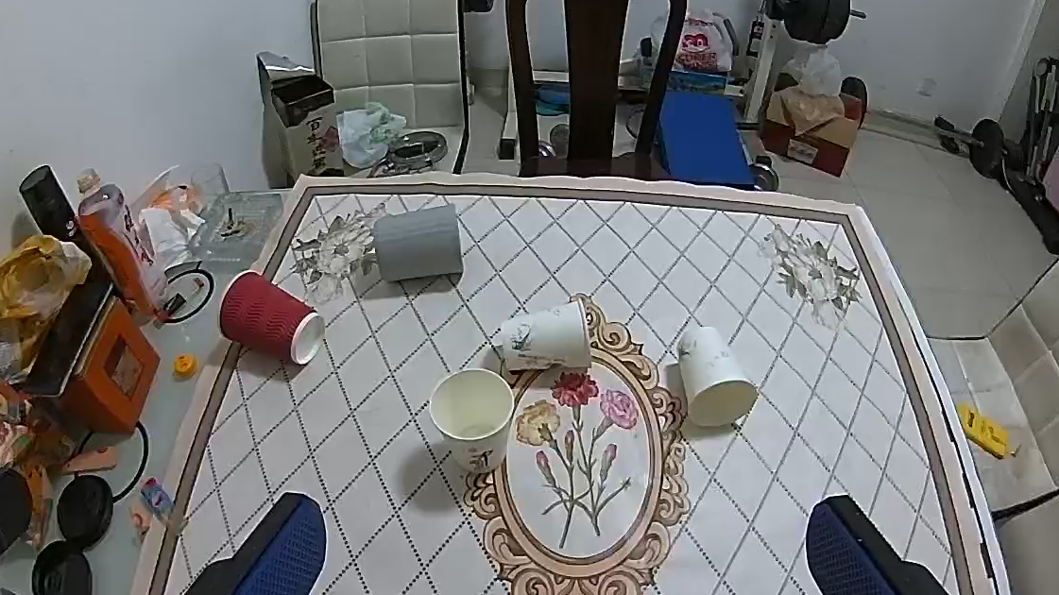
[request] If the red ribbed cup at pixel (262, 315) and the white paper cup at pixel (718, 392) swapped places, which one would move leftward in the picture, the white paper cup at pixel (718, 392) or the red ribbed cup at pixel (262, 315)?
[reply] the white paper cup
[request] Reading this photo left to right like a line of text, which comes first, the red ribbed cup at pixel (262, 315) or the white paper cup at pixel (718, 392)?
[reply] the red ribbed cup
